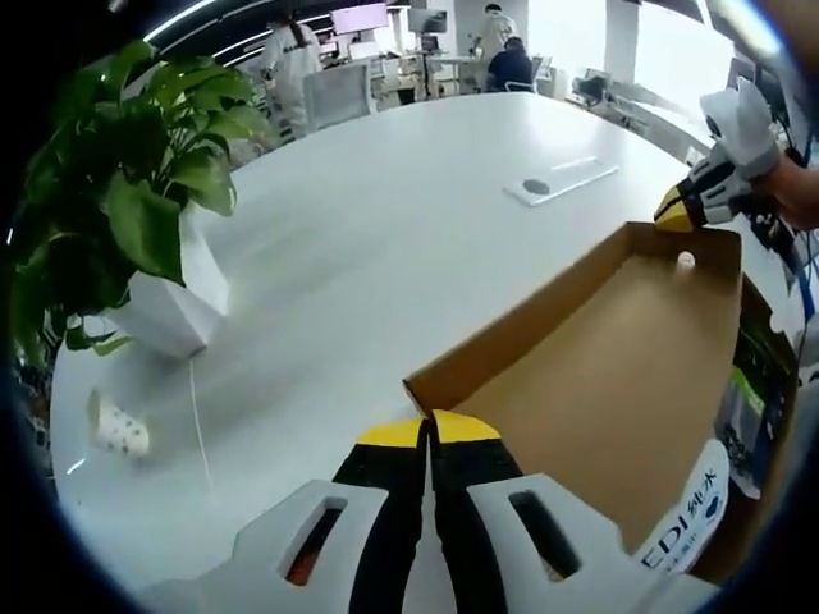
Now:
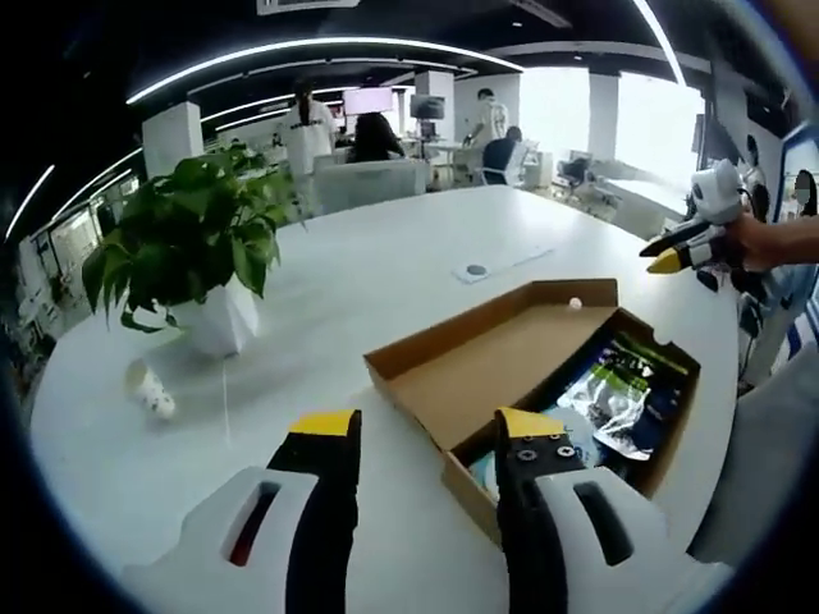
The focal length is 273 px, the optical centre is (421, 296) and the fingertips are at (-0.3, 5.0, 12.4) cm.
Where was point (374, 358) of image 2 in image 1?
[417, 385]
